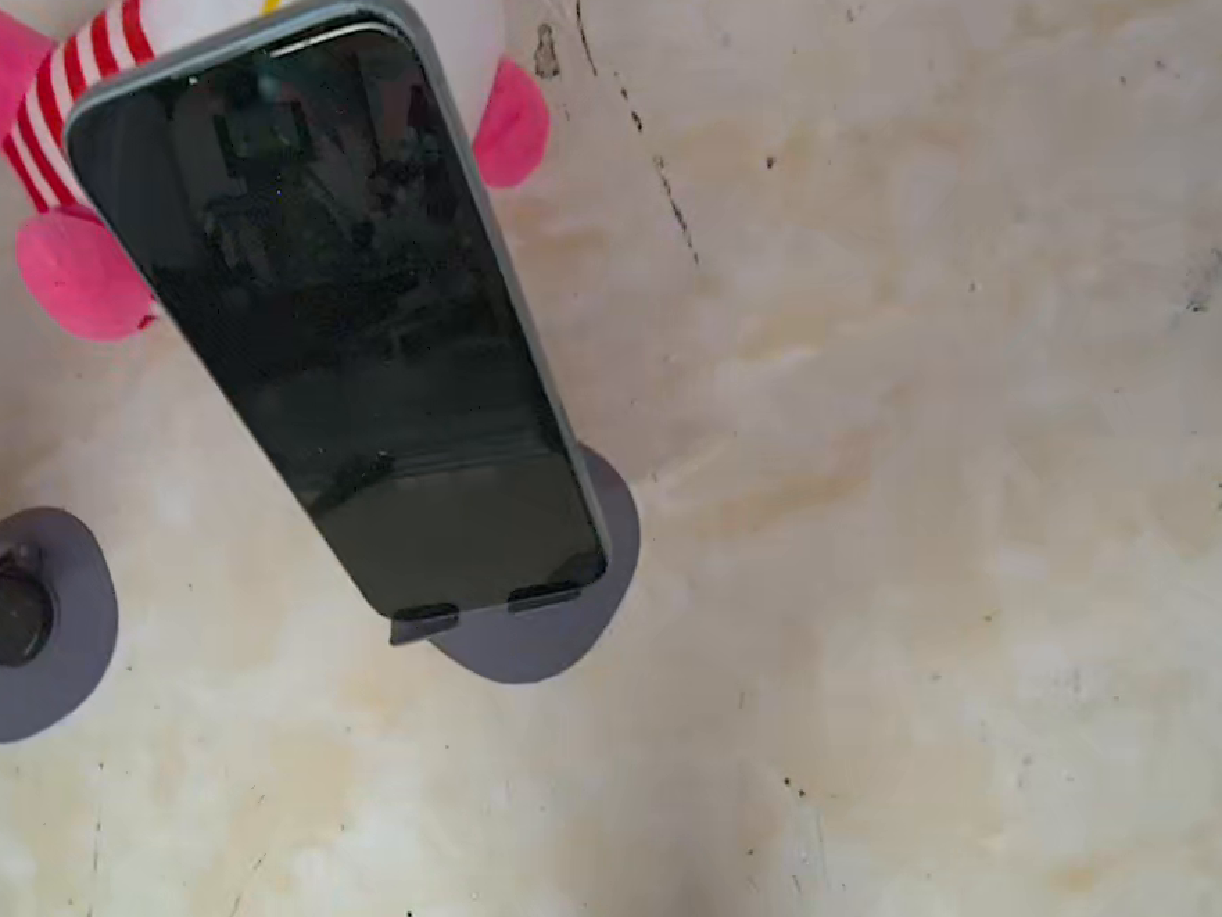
Looking at this picture, how long is the phone at (x=269, y=160)?
a: 0.31m
b: 0.67m
c: 0.15m
c

quick check: the phone at (x=269, y=160) or the grey stand at (x=29, y=583) closer to cam?
a: the grey stand
b: the phone
b

